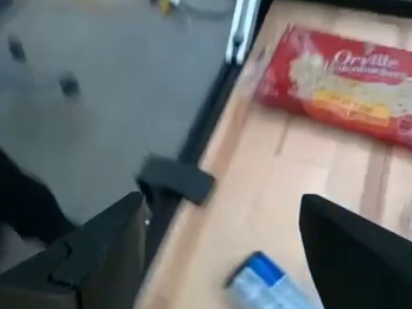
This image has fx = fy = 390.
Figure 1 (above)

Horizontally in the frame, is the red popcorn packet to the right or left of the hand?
Right.
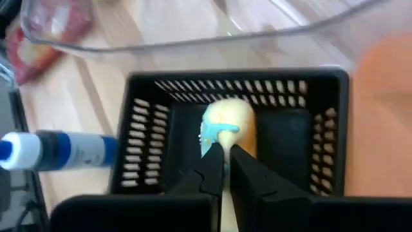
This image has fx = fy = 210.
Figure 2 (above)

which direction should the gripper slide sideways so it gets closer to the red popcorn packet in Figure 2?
Left.
